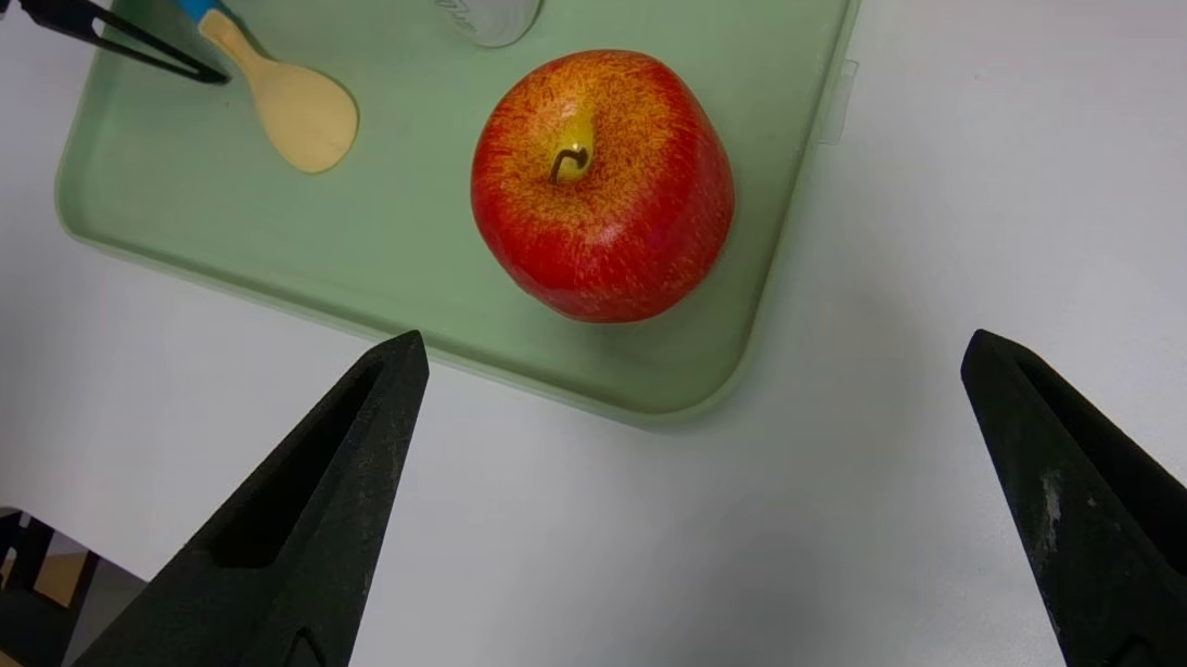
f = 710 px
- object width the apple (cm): 7.0
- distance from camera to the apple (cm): 18.9
